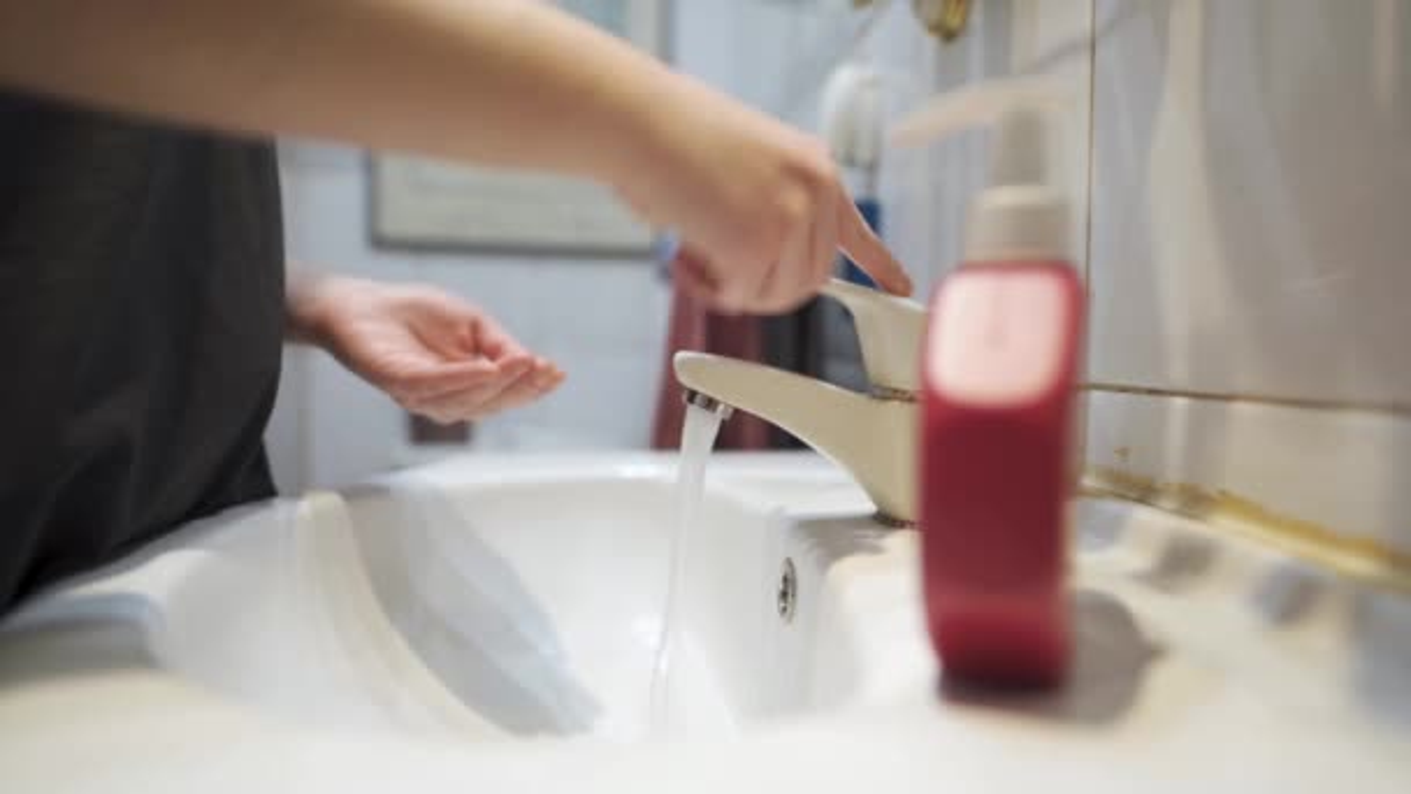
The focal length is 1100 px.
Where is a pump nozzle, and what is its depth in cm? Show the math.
Position in the image: (1012, 165)
Opposite edges: (978, 87), (1033, 256)
Size in the image = √((1033 - 978)² + (256 - 87)²) = 178 px
Real size ≈ 4.7 cm
Distance from the camera = focal length × real size / size in the image = 1100 × 4.7 / 178 = 29.0 cm
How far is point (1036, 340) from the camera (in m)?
0.251
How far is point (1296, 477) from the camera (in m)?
0.364
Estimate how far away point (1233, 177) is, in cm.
39.3
